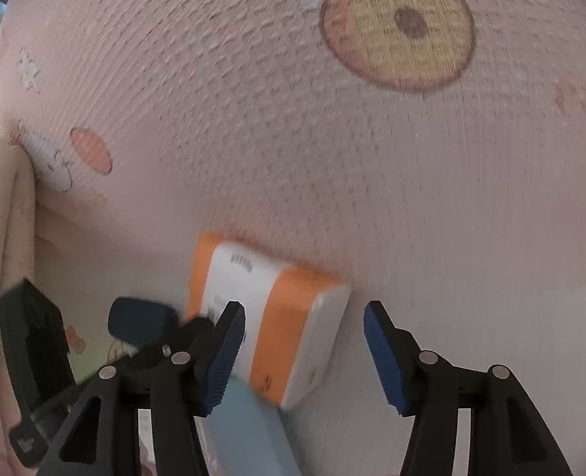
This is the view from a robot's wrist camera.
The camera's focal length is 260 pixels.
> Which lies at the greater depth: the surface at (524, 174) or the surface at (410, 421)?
The surface at (410, 421)
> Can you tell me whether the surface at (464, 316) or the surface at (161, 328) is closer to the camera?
The surface at (464, 316)
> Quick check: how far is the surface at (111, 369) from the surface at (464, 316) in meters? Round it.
0.17 m
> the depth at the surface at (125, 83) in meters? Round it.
0.14 m
